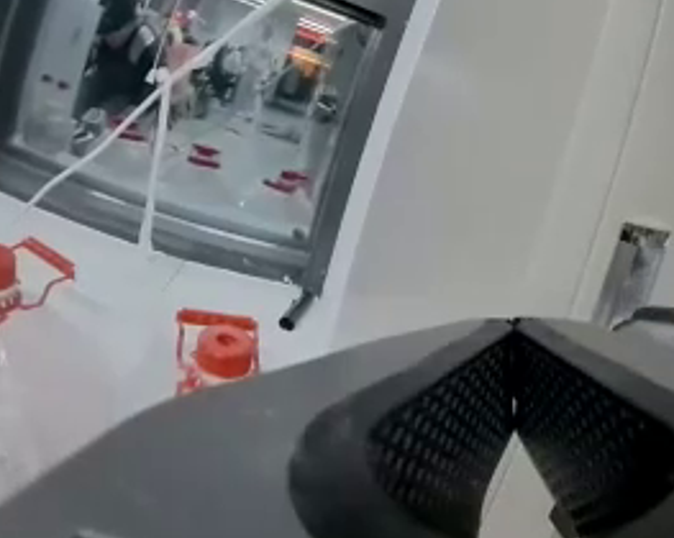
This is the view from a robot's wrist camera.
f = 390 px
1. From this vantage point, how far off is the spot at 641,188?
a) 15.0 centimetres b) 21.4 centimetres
a
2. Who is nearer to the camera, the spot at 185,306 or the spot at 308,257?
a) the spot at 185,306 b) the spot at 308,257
a
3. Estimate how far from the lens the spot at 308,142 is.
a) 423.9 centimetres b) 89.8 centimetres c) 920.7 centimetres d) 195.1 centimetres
b
